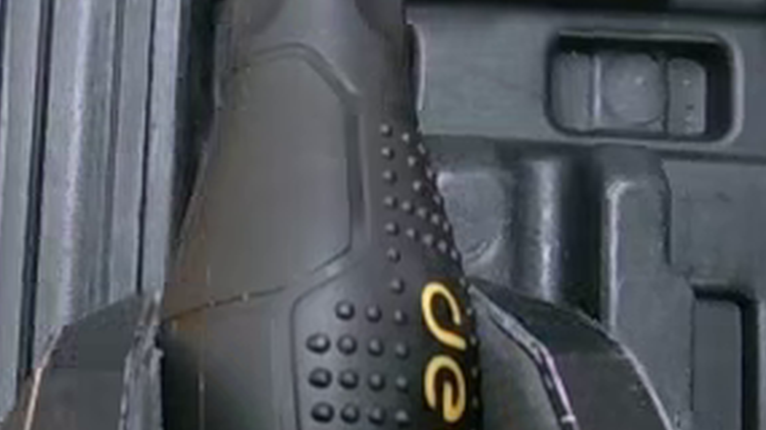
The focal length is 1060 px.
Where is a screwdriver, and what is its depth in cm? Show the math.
Location: (305, 176)
Edges: (179, 233), (450, 228)
Apparent span = √((450 - 179)² + (233 - 228)²) = 271 px
Real span ≈ 2.3 cm
Depth = focal length × real span / apparent span = 1060 × 2.3 / 271 = 9.0 cm
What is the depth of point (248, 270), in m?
0.08
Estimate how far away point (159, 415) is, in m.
0.08
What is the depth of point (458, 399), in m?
0.08
